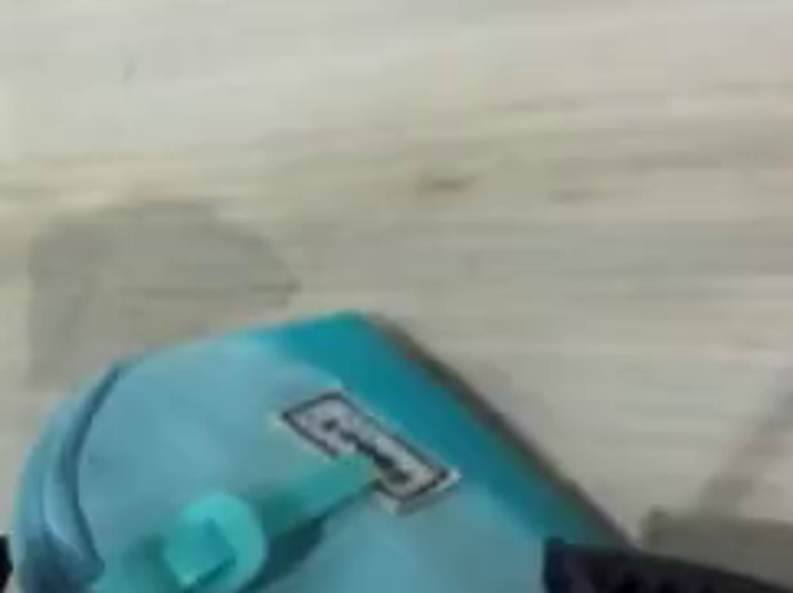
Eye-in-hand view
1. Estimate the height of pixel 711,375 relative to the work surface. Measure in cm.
0.0 cm.
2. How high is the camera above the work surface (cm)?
25.1 cm.
